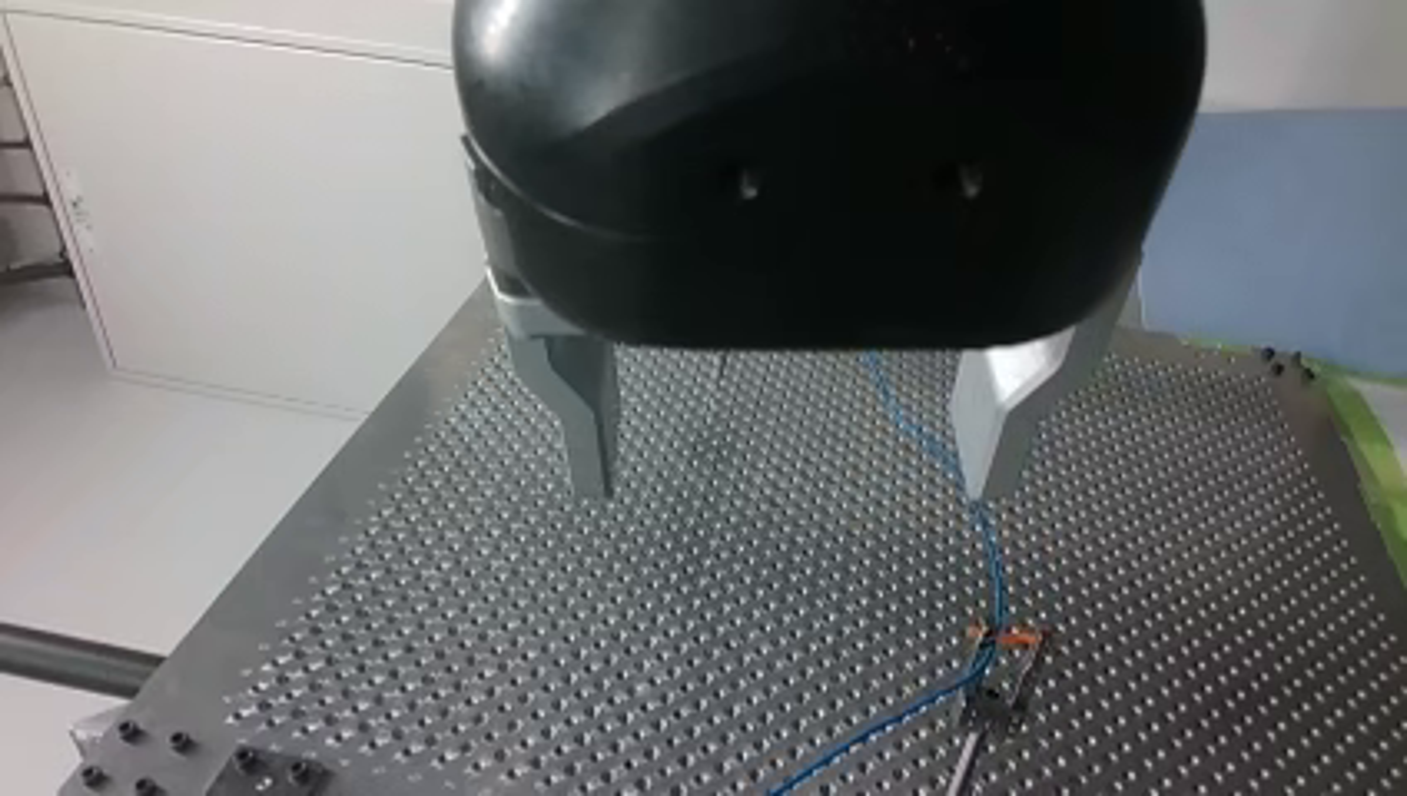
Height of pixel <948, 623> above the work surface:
0.0 cm
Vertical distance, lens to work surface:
48.1 cm
